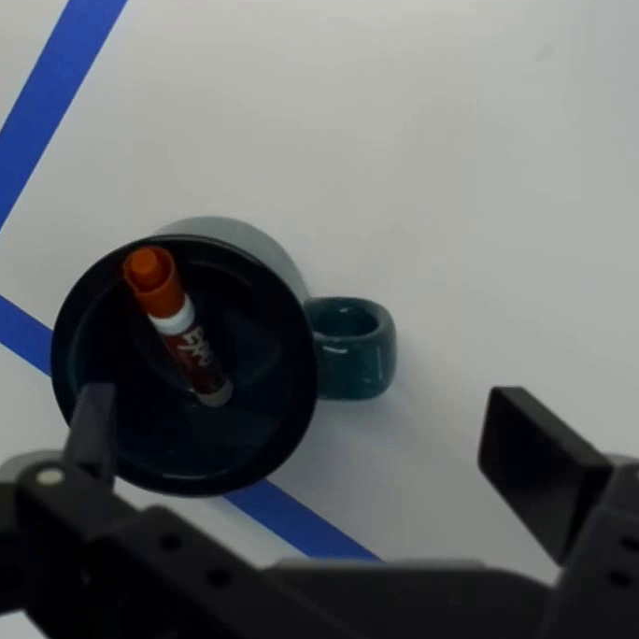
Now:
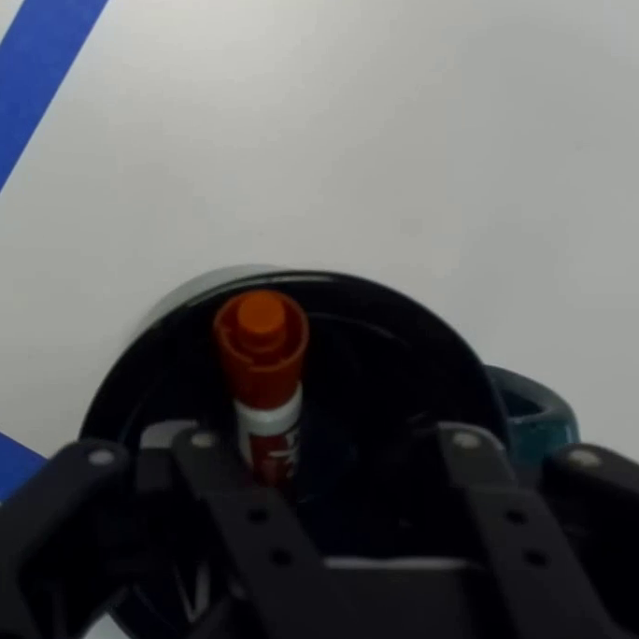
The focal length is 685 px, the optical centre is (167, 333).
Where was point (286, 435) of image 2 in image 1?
[183, 336]
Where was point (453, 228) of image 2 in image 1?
[369, 196]
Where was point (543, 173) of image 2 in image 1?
[442, 157]
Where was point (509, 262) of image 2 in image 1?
[411, 225]
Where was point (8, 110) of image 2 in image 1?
[49, 95]
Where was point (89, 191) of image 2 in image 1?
[103, 156]
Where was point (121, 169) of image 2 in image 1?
[126, 141]
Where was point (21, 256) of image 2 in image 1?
[56, 200]
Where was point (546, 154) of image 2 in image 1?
[446, 142]
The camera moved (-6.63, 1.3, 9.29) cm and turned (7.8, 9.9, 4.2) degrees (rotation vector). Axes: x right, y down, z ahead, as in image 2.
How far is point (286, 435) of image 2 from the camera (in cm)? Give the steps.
In image 1: (183, 336)
Lens distortion: small
Corrected for the turn = (183, 336) rotated by (-7.8, -9.9, -4.2) degrees = (67, 434)
Shift in x = 67 - 286 = -219 px
Pixels from centre = 67 - 167 = -100 px
Depth = (focal length · move right - pixels from centre · move ahead) / shift = (685 · (-6.63) - (-100) · 9.29) / (-219) = (-4541.55 - (-929)) / (-219) = -3612.55 / (-219) = 16.5 cm
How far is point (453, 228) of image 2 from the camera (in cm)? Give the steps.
In image 1: (369, 196)
Lens distortion: small
Corrected for the turn = (369, 196) rotated by (-7.8, -9.9, -4.2) degrees = (236, 285)
Shift in x = 236 - 453 = -217 px
Pixels from centre = 236 - 167 = 69 px
Depth = (focal length · move right - pixels from centre · move ahead) / shift = (685 · (-6.63) - 69 · 9.29) / (-217) = (-4541.55 - 641.01) / (-217) = -5182.56 / (-217) = 23.9 cm
